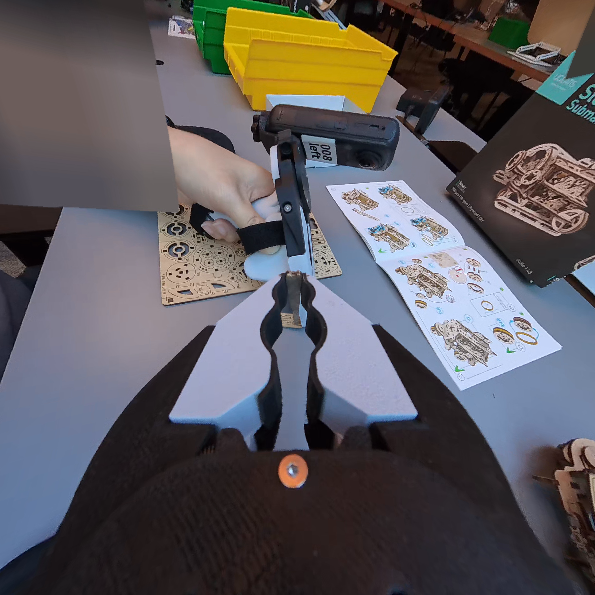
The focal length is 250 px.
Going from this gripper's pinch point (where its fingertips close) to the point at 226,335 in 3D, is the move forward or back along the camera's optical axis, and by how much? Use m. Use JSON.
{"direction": "back", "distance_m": 0.063}

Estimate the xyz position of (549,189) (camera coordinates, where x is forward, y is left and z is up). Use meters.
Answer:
(0.283, -0.286, 0.122)

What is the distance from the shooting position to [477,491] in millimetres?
51

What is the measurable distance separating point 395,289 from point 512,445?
160 mm

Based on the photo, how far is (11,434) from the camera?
15.9 centimetres

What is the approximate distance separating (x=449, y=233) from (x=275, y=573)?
0.381 metres

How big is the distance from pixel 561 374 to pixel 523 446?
9.8 centimetres

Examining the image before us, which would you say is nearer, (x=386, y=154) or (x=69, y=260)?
(x=386, y=154)

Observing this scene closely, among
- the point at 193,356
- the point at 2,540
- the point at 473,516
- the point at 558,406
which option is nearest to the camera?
the point at 473,516

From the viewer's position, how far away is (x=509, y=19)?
1618 millimetres

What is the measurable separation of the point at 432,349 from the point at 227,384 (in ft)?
0.734

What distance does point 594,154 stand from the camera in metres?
0.253

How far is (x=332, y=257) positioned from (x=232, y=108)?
401 mm

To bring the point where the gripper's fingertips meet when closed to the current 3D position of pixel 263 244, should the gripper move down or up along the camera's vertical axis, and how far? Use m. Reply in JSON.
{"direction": "up", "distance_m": 0.031}

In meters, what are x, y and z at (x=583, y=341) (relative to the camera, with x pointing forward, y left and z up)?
(0.269, -0.307, -0.047)

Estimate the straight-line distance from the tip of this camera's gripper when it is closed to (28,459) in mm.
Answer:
198

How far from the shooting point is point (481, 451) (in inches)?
2.24

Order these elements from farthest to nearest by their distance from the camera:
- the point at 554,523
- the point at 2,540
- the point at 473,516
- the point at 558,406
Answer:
the point at 558,406, the point at 554,523, the point at 2,540, the point at 473,516

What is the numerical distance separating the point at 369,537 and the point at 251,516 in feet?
0.067

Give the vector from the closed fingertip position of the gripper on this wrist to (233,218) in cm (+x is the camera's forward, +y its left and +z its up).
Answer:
(5.4, 5.1, 5.2)

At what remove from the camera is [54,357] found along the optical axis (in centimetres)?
18.8

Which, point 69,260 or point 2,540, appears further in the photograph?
point 69,260

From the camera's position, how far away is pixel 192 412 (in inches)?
2.56

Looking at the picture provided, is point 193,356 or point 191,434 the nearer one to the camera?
point 191,434

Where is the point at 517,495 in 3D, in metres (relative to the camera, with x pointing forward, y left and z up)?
(0.178, -0.158, -0.142)

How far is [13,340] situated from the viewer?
24.8 centimetres

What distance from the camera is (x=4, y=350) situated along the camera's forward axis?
236mm
